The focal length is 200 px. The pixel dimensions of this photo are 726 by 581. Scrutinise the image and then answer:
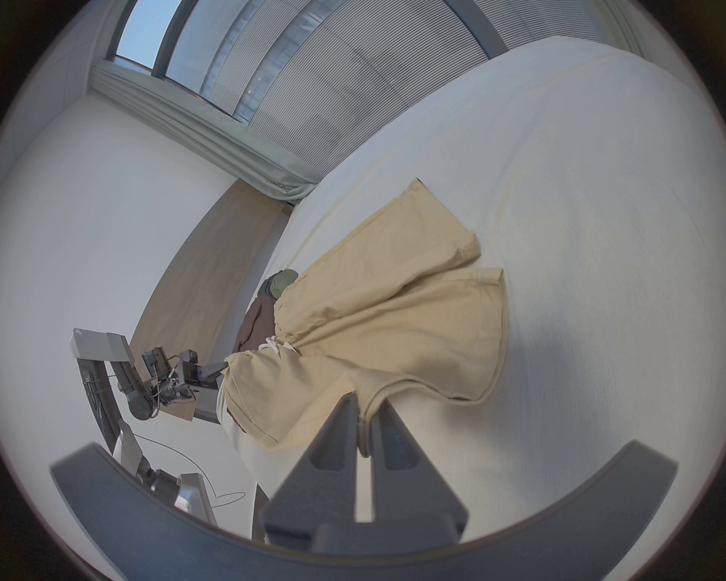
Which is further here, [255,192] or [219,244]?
[255,192]

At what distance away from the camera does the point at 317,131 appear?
3.293 feet

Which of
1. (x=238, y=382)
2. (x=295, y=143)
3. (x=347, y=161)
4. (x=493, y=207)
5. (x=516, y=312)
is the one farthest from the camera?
(x=295, y=143)

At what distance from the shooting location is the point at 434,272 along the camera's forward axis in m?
0.188

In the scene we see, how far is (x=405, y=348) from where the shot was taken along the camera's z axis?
0.194m

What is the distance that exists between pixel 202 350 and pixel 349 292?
3.095 ft

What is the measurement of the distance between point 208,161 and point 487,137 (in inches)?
63.29

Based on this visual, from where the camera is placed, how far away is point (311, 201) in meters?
0.991

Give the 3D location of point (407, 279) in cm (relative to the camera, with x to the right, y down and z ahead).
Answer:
(4.5, -1.2, 19.2)

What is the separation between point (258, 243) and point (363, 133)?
2.967 ft

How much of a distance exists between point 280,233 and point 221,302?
589 millimetres

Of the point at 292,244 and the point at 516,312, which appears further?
the point at 292,244

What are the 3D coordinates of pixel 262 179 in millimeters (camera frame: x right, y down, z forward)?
(-643, -726, 1078)

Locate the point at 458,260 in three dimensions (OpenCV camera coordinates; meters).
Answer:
(0.098, -0.032, 0.185)

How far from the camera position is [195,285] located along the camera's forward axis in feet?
2.643

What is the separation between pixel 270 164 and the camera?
105.0 centimetres

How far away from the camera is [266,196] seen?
47.64 inches

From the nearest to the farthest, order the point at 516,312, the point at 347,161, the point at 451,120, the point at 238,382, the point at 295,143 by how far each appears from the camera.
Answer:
the point at 516,312
the point at 238,382
the point at 451,120
the point at 347,161
the point at 295,143

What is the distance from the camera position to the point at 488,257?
17.9 cm

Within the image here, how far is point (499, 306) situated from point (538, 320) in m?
0.036

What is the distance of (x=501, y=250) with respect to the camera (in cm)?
16.9

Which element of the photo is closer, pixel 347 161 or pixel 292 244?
pixel 292 244

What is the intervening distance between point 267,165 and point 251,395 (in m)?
1.321
